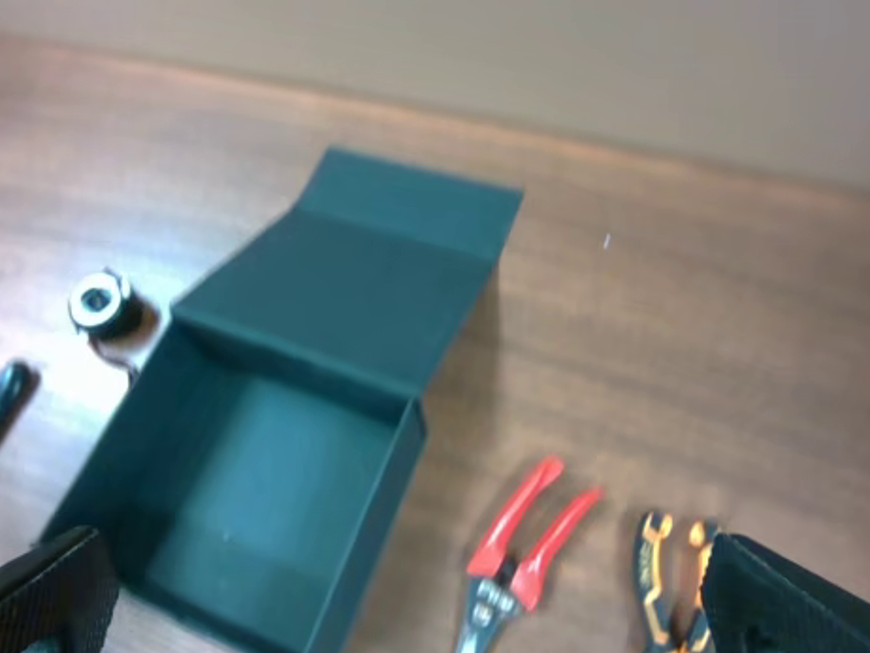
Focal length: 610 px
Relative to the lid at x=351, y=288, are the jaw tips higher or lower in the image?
lower
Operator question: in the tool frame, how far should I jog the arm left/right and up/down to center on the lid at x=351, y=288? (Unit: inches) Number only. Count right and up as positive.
[-2.0, -3.8]
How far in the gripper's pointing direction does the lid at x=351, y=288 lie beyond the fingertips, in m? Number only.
0.388
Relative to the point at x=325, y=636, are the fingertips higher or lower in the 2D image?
higher
